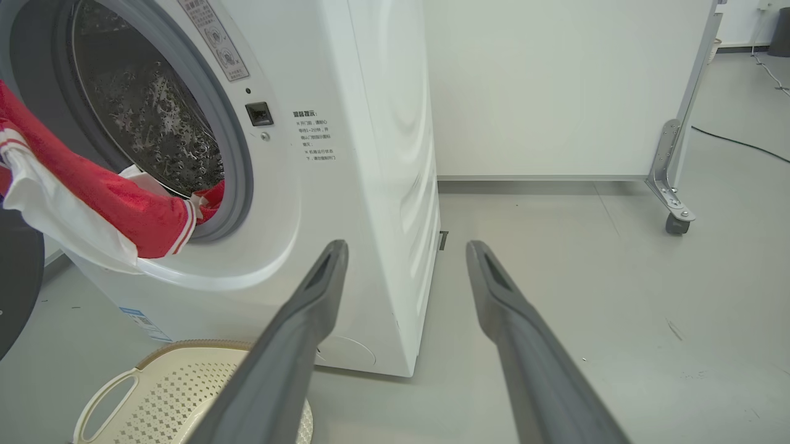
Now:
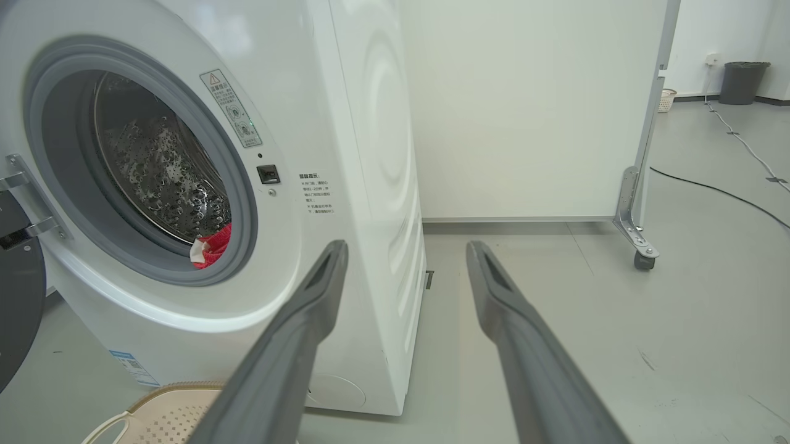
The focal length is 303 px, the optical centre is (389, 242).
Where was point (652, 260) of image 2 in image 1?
[686, 224]
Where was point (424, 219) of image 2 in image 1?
[440, 177]
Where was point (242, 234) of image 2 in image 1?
[237, 184]
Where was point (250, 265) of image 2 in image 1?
[250, 220]
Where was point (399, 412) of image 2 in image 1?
[409, 373]
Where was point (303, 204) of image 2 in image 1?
[300, 149]
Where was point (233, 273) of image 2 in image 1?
[233, 229]
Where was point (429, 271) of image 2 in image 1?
[443, 232]
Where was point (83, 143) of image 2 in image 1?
[67, 89]
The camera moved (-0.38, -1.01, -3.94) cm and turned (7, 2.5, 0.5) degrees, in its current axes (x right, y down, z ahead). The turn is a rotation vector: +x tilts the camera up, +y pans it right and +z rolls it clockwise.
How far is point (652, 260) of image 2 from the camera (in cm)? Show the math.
Same point in image 1: (686, 224)
Lens distortion: too large to triangulate
Estimated depth ≈ 77.0 cm
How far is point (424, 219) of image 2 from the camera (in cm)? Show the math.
Same point in image 1: (440, 177)
Lens distortion: small
Without the rotation = (440, 177) rotated by (-7, -2.5, -0.5) degrees = (425, 215)
Shift in y = 215 - 219 = -4 px, too small to triangulate
Estimated depth ≈ 104.3 cm
